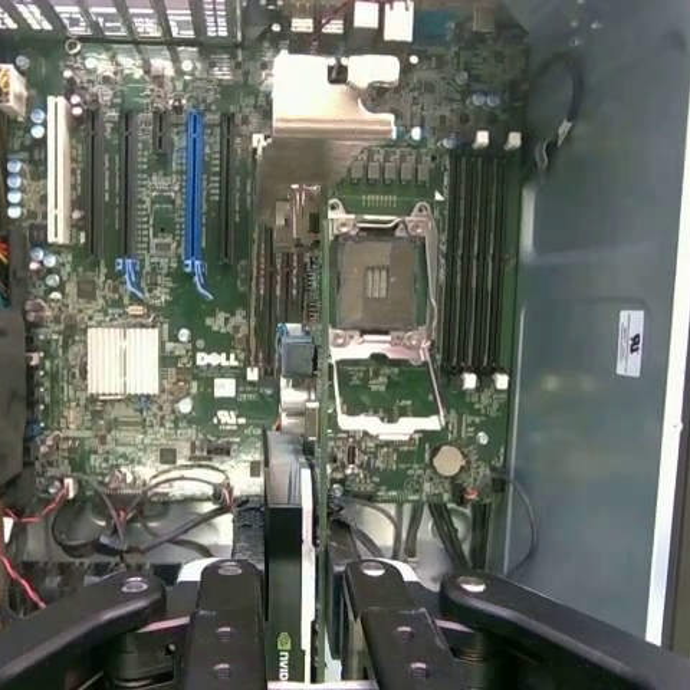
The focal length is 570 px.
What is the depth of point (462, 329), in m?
0.36
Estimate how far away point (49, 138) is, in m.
0.33
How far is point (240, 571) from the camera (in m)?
0.10
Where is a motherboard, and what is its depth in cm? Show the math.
Location: (204, 312)
Edges: (17, 242), (514, 262)
Size in pixels = √((514 − 17)² + (262 − 242)²) = 497 px
True size ≈ 31.0 cm
Depth = focal length × true size ÷ size in pixels = 570 × 31.0 ÷ 497 = 35.6 cm
